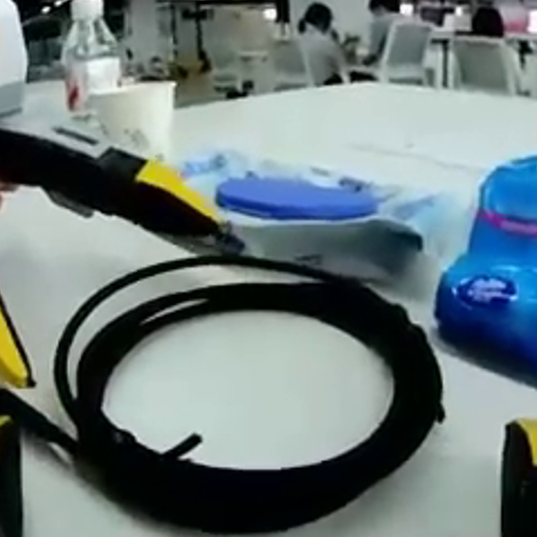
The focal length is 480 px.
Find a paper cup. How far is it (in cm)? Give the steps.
Position in the image: (135, 113)
Opposite edges: (99, 119), (171, 119)
Span in pixels = 171 - 99 = 72 px
Actual span ~ 6.2 cm
Distance = focal length * actual span / span in pixels = 480 * 6.2 / 72 = 41.3 cm
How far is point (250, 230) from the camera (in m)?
0.244
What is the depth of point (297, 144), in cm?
52.0
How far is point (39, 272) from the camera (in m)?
0.256
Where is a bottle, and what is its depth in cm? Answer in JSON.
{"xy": [90, 50], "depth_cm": 42.4}
